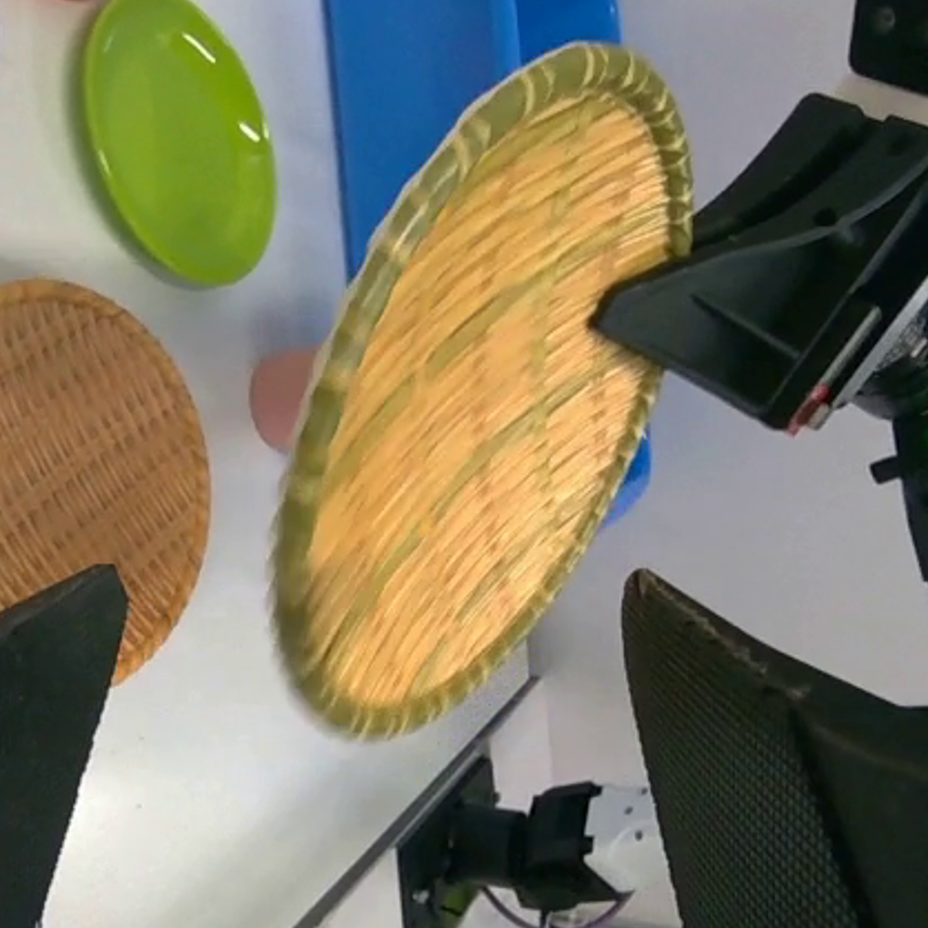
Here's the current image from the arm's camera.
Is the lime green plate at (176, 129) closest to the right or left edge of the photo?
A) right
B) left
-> B) left
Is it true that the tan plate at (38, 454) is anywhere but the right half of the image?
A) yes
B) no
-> A) yes
